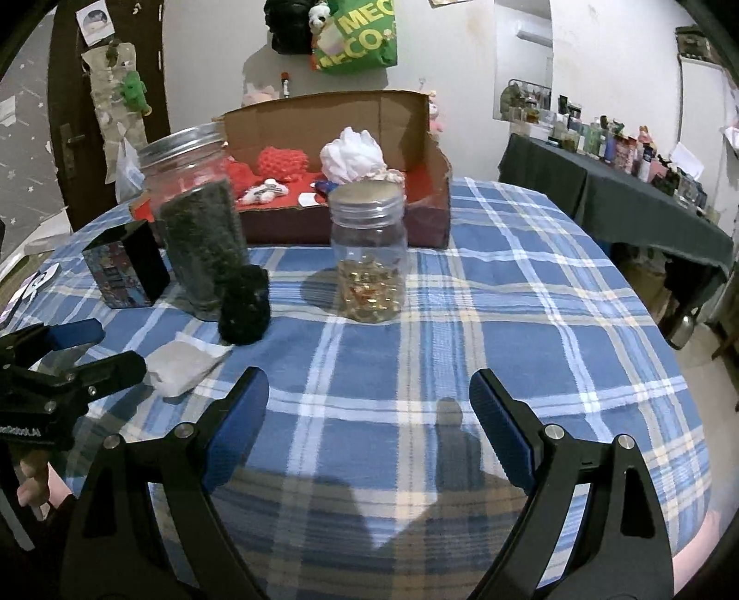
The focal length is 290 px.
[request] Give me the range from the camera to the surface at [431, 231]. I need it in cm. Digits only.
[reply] 23.1
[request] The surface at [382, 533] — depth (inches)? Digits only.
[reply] 3.2
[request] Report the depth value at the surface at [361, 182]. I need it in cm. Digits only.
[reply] 15.7
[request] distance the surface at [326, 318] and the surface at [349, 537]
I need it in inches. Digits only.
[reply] 5.1
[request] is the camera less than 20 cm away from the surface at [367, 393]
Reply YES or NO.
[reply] YES
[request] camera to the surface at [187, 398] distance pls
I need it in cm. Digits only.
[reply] 13.0
